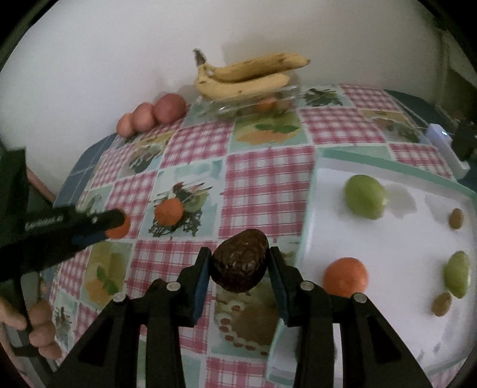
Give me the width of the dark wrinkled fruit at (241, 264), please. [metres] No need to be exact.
0.04 m.

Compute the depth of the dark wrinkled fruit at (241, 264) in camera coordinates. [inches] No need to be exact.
4 in.

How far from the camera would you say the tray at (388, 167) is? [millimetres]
161 mm.

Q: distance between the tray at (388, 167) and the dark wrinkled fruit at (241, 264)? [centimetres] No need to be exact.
20 cm.

